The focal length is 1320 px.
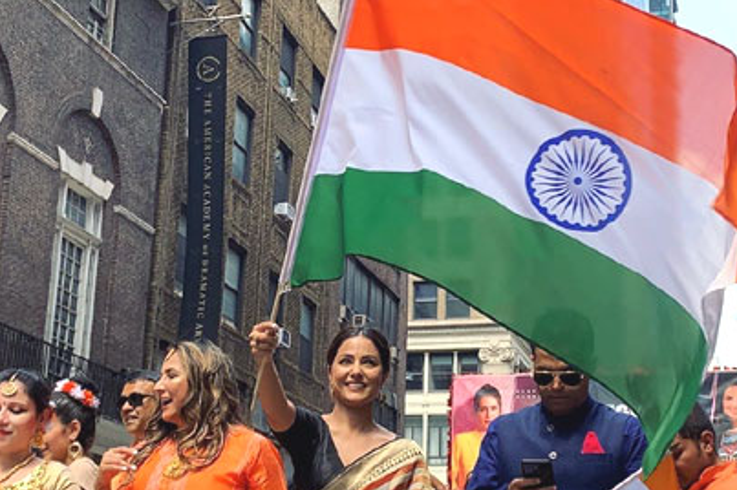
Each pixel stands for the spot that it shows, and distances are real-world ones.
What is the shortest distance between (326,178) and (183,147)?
16.7m

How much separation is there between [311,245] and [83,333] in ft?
47.9

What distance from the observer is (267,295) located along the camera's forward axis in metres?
24.1

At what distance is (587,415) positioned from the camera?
474 centimetres

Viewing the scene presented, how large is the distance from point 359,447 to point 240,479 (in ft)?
1.42

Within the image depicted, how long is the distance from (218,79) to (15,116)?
5.54m

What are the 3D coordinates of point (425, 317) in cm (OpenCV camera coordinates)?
(176, 224, 4105)

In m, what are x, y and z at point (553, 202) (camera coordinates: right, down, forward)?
(0.60, -0.14, 4.28)

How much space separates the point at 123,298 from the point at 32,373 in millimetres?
14512

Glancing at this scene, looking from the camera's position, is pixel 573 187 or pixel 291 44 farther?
pixel 291 44

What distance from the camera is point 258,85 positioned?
78.2ft

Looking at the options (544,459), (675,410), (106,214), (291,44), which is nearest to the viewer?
(675,410)

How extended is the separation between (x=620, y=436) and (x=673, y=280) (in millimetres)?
842

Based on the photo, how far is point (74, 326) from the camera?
18147 millimetres

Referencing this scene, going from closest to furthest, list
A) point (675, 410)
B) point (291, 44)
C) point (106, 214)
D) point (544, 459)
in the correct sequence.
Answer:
point (675, 410)
point (544, 459)
point (106, 214)
point (291, 44)

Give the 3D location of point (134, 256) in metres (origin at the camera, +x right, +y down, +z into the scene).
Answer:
(-3.46, 0.18, 19.74)

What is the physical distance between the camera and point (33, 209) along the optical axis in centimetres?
1675

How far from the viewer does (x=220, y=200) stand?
2165 centimetres

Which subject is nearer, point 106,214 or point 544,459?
point 544,459

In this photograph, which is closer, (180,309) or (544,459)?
(544,459)

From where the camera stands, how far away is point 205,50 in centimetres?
2164

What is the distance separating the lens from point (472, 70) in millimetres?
4545

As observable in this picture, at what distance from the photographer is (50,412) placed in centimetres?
544
